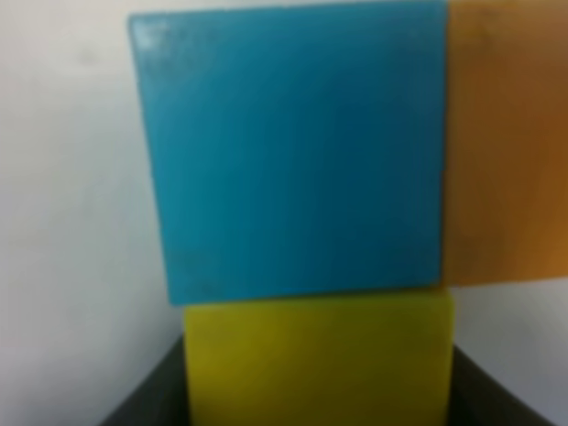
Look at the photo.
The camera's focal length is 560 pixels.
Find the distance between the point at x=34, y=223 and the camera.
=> Somewhere near 0.129 m.
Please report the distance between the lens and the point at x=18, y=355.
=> It's 0.138 m away.
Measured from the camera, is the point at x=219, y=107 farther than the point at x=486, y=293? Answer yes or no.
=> no
